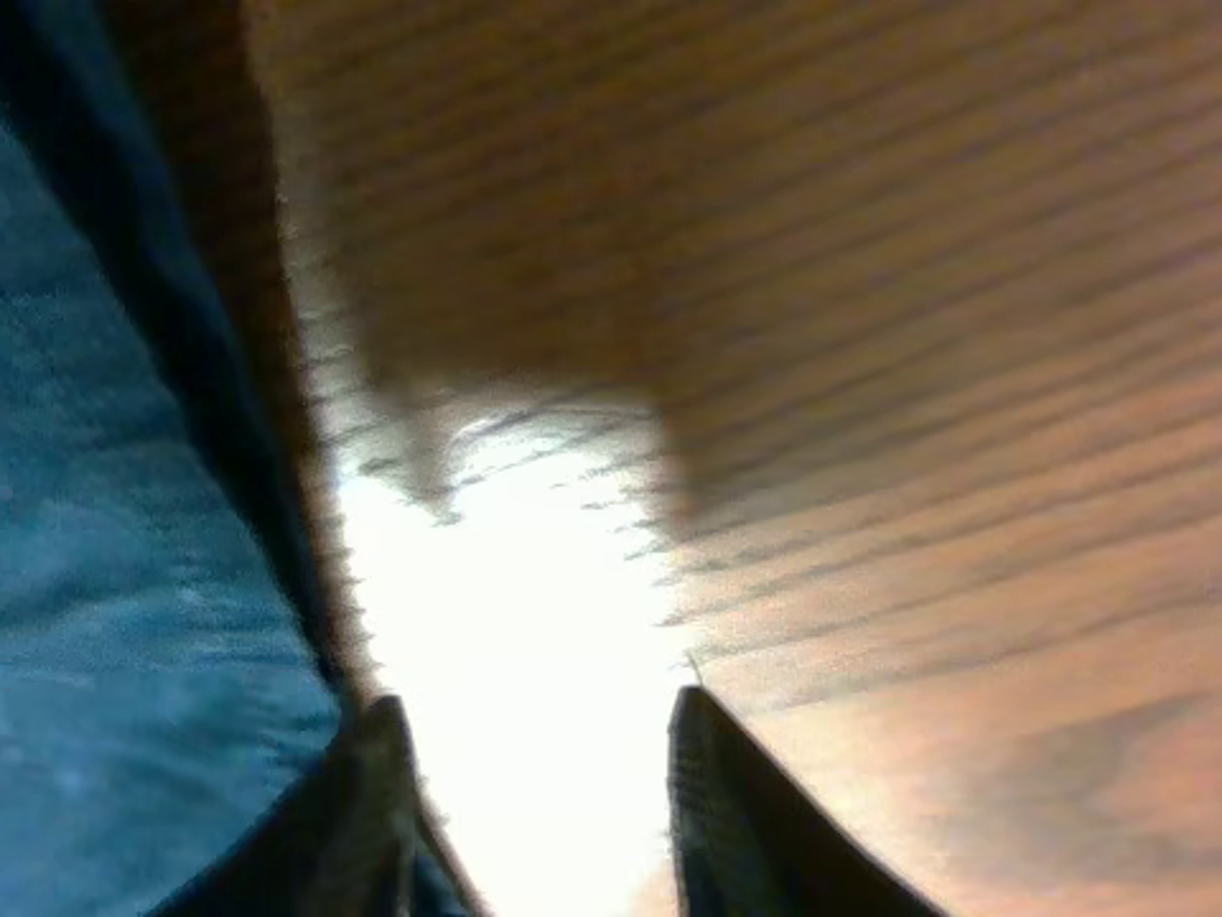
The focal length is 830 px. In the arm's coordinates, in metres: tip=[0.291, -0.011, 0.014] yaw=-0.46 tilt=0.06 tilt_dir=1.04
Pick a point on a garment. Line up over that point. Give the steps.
Garment: at (36, 709)
Spot straight below the gripper: (533, 620)
Offset right in the picture ≈ -0.077 m
Offset up in the picture ≈ -0.017 m
Picture right, in the arm's axes = (cos(yaw), sin(yaw)) = (cos(-0.46), sin(-0.46)) = (0.896, -0.444)
Picture up, in the arm's axes = (-sin(yaw), cos(yaw)) = (0.444, 0.896)
Move = offset right × picture right + offset up × picture up = -0.077 × (0.896, -0.444) + (-0.017) × (0.444, 0.896) = (-0.077, 0.019) m
New position = tip + move = (0.291, -0.011) + (-0.077, 0.019) = (0.214, 0.008) m
Distance to move = √((-0.077)² + 0.019²) = 0.079 m
Already lined up (within 0.02 m)? 0.079 ≥ 0.02, so no
